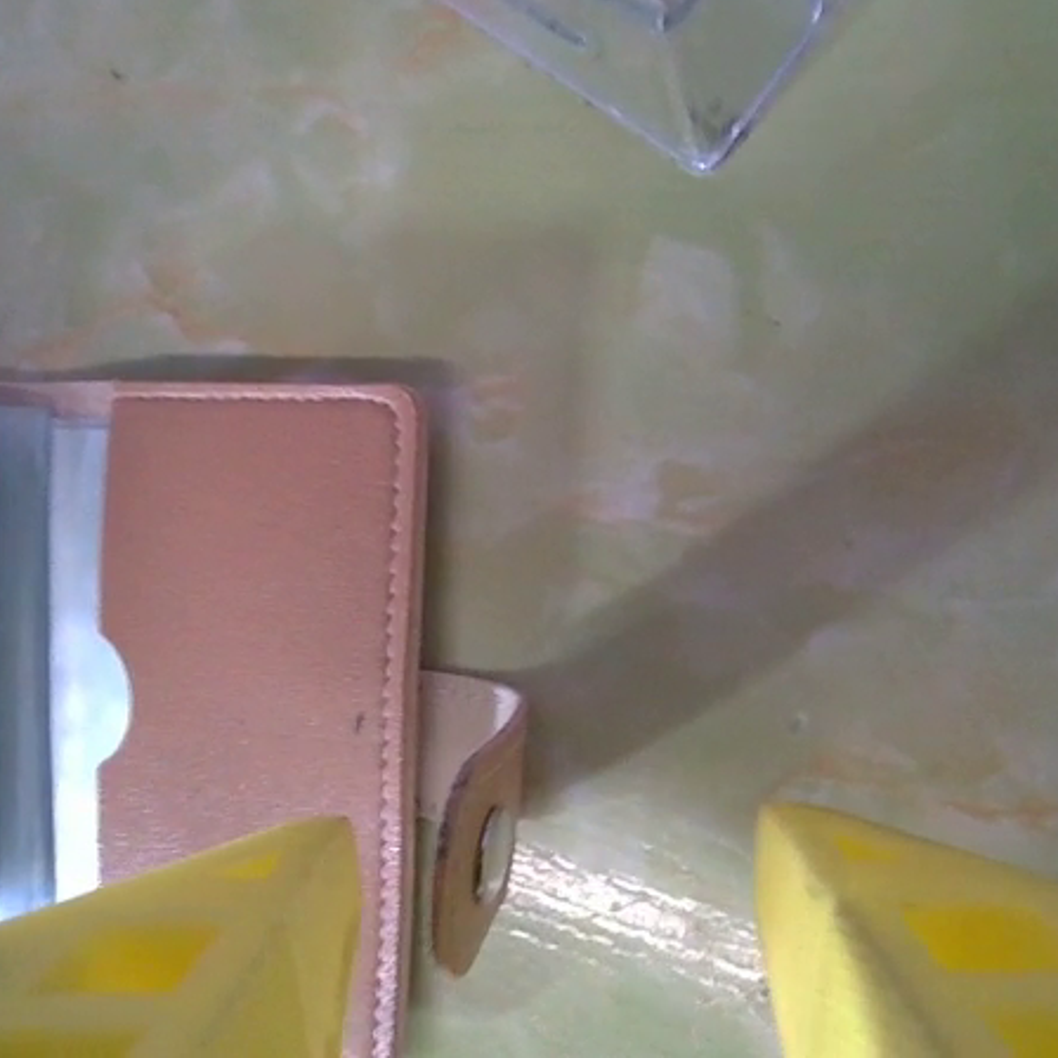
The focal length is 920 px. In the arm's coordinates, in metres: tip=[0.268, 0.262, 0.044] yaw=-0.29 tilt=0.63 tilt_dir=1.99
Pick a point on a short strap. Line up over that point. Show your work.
Short strap: pixel (475, 834)
Spot straight below the gripper: (657, 771)
Error right in the image ≈ -0.021 m
Error up in the image ≈ -0.007 m
Image right, in the arm's axes = (cos(yaw), sin(yaw)) = (cos(-0.29), sin(-0.29)) = (0.958, -0.286)
Image up, in the arm's axes = (-sin(yaw), cos(yaw)) = (0.286, 0.958)
Move = error right × image right + error up × image up = -0.021 × (0.958, -0.286) + (-0.007) × (0.286, 0.958) = (-0.022, -0.001) m
New position = tip + move = (0.268, 0.262) + (-0.022, -0.001) = (0.246, 0.261) m
Length of the move = √((-0.022)² + (-0.001)²) = 0.022 m
Lined up before moving (within 0.02 m)? 0.022 ≥ 0.02, so no
